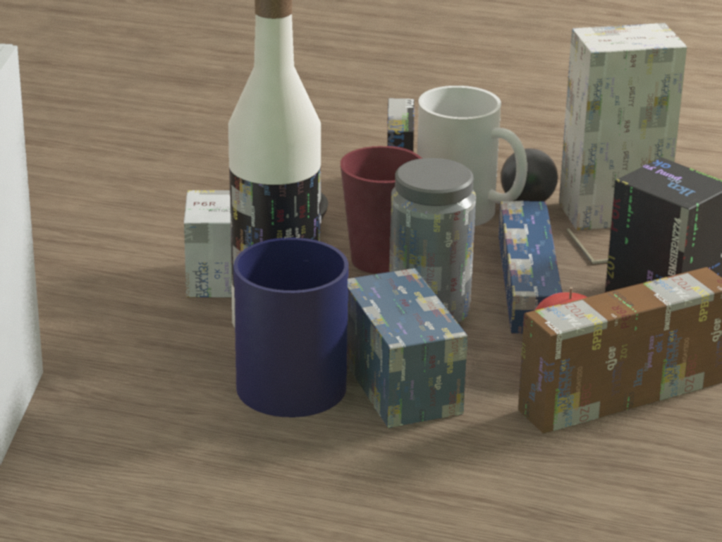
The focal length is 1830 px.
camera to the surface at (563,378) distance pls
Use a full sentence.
Measured from the camera, the surface at (563,378) is 1.43 meters away.
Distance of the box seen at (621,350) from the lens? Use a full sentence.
In this image, the depth of the box seen at (621,350) is roughly 1.45 meters.
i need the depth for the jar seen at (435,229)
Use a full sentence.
The distance between the lens and the jar seen at (435,229) is 1.53 meters.
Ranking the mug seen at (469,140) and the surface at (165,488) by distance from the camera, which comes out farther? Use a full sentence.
Of the mug seen at (469,140) and the surface at (165,488), the more distant from the viewpoint is the mug seen at (469,140).
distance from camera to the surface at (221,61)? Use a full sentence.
The range from the camera to the surface at (221,61) is 2.11 meters.
